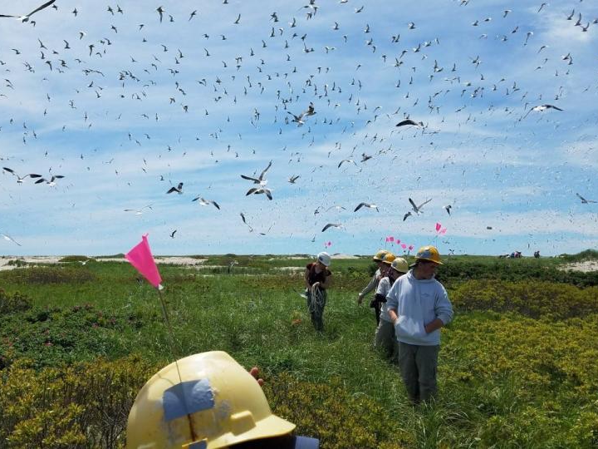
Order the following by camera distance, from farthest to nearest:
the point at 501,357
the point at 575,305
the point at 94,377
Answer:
the point at 575,305 > the point at 501,357 > the point at 94,377

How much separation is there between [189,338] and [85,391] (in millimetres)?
6059

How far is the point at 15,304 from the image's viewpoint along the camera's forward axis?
15.3 metres

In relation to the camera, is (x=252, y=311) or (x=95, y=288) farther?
(x=95, y=288)

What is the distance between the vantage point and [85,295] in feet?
62.5

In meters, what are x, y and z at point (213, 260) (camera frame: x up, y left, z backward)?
(-3.68, 8.65, -56.58)

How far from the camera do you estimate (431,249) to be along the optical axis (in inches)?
264

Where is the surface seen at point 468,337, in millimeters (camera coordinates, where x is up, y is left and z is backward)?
(-2305, -3441, -11764)

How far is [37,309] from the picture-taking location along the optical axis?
45.5 ft

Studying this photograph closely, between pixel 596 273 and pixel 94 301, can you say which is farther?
pixel 596 273

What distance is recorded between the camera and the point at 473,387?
8.07 meters

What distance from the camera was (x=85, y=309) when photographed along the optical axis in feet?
45.4

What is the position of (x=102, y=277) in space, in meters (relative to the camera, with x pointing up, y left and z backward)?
(-2.76, 10.24, -28.71)

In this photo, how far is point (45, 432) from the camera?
3.83 meters

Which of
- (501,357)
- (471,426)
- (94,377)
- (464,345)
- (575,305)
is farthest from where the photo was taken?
(575,305)

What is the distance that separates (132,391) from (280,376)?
2.11 meters

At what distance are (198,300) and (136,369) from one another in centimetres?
1172

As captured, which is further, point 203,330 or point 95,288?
point 95,288

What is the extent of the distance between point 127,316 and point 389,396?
8.69 meters

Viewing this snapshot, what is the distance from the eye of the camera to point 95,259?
54.4 m

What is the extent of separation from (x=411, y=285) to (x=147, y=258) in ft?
17.7

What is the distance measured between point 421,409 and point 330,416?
2.12 metres

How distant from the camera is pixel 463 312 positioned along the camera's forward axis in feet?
54.6
